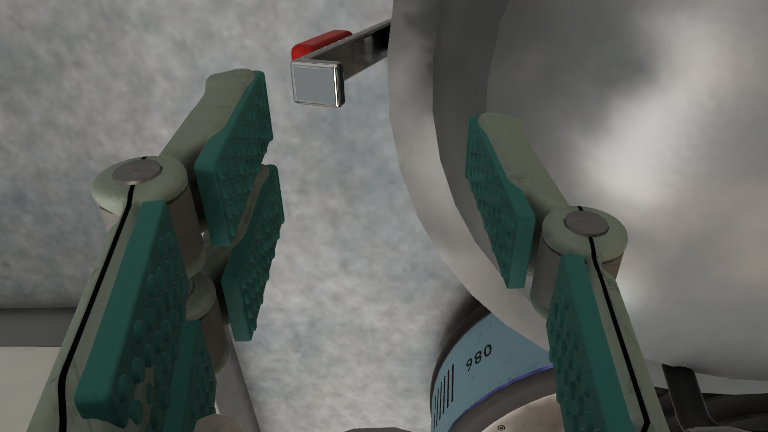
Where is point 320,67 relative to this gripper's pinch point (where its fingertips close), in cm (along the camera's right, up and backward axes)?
(-2.2, 5.0, -8.2)

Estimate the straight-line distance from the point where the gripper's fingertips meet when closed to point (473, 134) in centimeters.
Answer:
2.9

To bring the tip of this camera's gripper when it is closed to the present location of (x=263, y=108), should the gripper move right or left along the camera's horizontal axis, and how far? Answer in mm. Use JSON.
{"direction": "left", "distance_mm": 27}

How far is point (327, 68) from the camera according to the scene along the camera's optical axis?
214mm

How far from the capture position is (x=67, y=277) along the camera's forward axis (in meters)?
0.917

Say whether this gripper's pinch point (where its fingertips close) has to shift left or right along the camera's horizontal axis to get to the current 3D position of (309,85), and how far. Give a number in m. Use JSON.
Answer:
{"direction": "left", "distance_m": 0.027}

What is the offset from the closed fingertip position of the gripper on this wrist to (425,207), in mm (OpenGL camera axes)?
(21, -4, -115)

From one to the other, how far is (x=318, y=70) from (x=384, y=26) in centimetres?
8.6

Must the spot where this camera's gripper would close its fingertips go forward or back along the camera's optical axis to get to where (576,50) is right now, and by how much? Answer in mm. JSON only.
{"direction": "forward", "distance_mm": 38}

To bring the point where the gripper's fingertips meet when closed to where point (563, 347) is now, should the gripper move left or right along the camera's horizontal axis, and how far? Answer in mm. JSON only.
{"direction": "right", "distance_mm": 31}

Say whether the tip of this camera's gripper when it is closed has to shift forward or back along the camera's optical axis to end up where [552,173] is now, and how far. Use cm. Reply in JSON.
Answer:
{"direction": "forward", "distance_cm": 6.0}

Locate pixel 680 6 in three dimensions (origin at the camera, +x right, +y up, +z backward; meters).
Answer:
(0.083, 0.059, -0.155)

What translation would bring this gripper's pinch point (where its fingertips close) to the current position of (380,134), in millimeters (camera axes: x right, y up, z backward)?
(-2, 100, -596)

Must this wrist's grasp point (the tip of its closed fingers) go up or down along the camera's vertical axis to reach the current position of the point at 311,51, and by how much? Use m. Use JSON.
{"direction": "up", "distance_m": 0.063}

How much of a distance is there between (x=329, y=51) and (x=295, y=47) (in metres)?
0.016

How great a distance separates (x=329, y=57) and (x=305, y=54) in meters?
0.011

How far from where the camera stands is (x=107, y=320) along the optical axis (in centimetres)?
6.4

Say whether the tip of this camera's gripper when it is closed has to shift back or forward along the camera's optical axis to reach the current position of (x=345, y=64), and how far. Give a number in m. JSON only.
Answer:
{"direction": "forward", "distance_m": 0.120}

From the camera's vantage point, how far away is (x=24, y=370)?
0.813 meters

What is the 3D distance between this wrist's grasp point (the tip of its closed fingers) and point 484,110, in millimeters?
78
